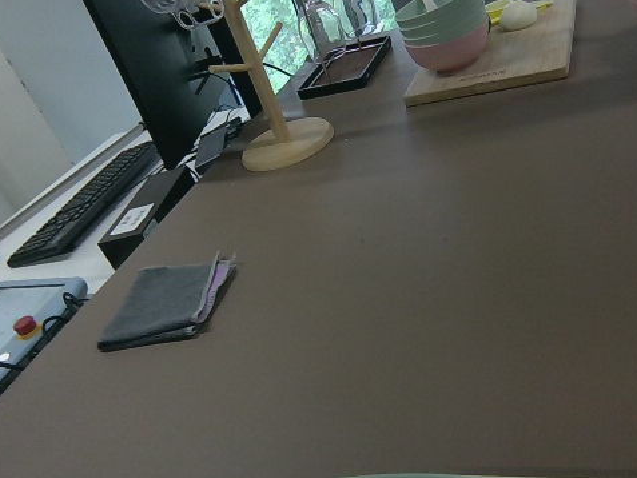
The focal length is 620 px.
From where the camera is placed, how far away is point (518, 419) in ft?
1.359

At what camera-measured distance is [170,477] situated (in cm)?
48.7

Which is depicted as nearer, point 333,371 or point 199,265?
point 333,371

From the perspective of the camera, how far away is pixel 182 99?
1.023 metres

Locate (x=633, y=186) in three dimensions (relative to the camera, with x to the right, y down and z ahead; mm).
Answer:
(302, -50, 578)

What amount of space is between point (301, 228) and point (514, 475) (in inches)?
16.16

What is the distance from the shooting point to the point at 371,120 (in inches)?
36.68

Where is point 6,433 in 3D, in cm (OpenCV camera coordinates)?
(-29.4, 18.3, 60.6)

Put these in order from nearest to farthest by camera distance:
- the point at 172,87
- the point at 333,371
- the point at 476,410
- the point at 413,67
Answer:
the point at 476,410 → the point at 333,371 → the point at 172,87 → the point at 413,67

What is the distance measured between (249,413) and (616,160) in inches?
17.35

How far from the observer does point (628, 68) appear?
30.80 inches

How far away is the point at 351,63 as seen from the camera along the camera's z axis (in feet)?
3.775

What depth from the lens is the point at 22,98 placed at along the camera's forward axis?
7.175 feet

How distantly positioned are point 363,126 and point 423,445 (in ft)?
1.920

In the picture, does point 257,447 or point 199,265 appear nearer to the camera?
point 257,447

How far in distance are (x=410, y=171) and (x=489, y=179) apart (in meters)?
0.112

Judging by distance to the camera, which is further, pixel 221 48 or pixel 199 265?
pixel 221 48

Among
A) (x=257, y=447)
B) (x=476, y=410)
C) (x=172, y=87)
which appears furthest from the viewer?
(x=172, y=87)

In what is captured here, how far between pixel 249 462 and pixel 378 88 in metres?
0.721

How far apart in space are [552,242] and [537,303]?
0.083 metres

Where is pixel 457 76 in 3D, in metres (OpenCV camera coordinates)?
(0.207, -0.242, 0.913)

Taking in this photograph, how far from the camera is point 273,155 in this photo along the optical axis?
3.007 ft

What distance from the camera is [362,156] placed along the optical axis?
838mm
